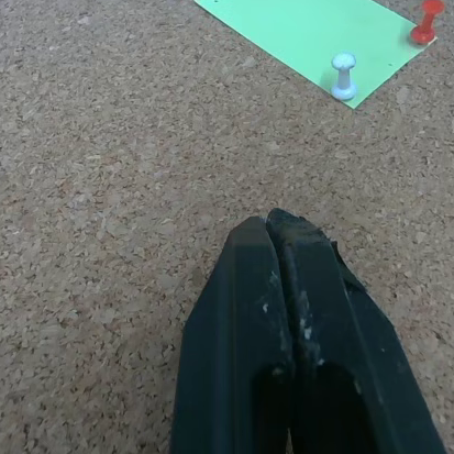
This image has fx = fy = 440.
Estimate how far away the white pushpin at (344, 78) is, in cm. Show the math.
Physical size: about 1.4 cm
Opposite edges: (344, 53), (344, 100)
Size in the image = 100 - 53 = 47 px
Distance from the camera = focal length * physical size / size in the image = 440 * 1.4 / 47 = 13.1 cm
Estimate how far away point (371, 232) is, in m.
0.108
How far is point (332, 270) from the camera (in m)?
0.070
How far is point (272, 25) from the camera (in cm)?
15.3
